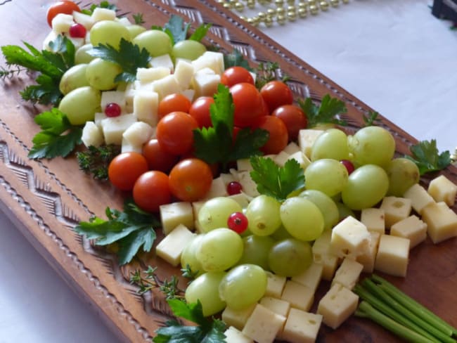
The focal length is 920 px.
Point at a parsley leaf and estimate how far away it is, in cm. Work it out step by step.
Position in the image: (122, 230)
Endpoints: (73, 229), (155, 231)
Apparent size = √((155 - 73)² + (231 - 229)²) = 82 px
True size ≈ 4.4 cm
Depth = focal length · true size / apparent size = 920 · 4.4 / 82 = 49.4 cm
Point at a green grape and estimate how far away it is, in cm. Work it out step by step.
Position in the image: (242, 286)
Endpoints: (223, 300), (264, 270)
Apparent size = √((264 - 223)² + (300 - 270)²) = 51 px
True size ≈ 2.5 cm
Depth = focal length · true size / apparent size = 920 · 2.5 / 51 = 45.1 cm
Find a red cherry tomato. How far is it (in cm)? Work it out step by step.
Position in the image: (246, 104)
Endpoints: (244, 82), (249, 125)
Apparent size = √((249 - 244)² + (125 - 82)²) = 43 px
True size ≈ 2.5 cm
Depth = focal length · true size / apparent size = 920 · 2.5 / 43 = 53.5 cm
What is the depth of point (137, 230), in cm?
49.9
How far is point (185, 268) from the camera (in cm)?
47.7
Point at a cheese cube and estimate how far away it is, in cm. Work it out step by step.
Position in the image: (337, 306)
Endpoints: (325, 323), (349, 289)
Apparent size = √((349 - 325)² + (323 - 289)²) = 42 px
True size ≈ 2.1 cm
Depth = focal length · true size / apparent size = 920 · 2.1 / 42 = 46.0 cm
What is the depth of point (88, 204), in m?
0.520
